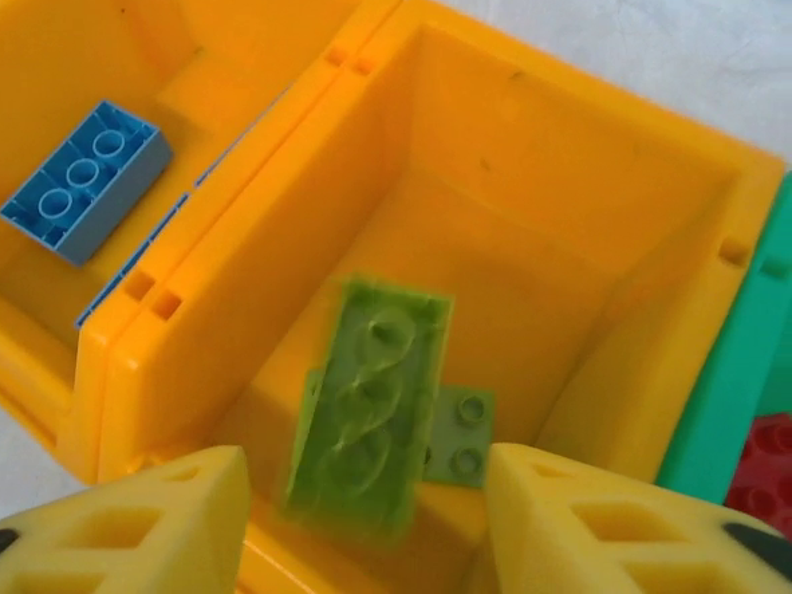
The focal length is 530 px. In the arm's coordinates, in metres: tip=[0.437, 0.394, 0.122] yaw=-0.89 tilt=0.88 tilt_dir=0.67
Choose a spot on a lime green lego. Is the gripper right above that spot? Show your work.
Lime green lego: at (463, 423)
Going straight down, the gripper lands at: (365, 490)
Offset right in the image ≈ 0.033 m
Offset up in the image ≈ 0.021 m
Image right, in the arm's axes = (cos(yaw), sin(yaw)) = (cos(-0.89), sin(-0.89)) = (0.629, -0.777)
Image up, in the arm's axes = (-sin(yaw), cos(yaw)) = (0.777, 0.629)
Move = offset right × image right + offset up × image up = 0.033 × (0.629, -0.777) + 0.021 × (0.777, 0.629) = (0.037, -0.012) m
New position = tip + move = (0.437, 0.394) + (0.037, -0.012) = (0.474, 0.382) m
Length of the move = √(0.037² + (-0.012)²) = 0.039 m
Lined up (within 0.02 m)? 0.039 ≥ 0.02, so no
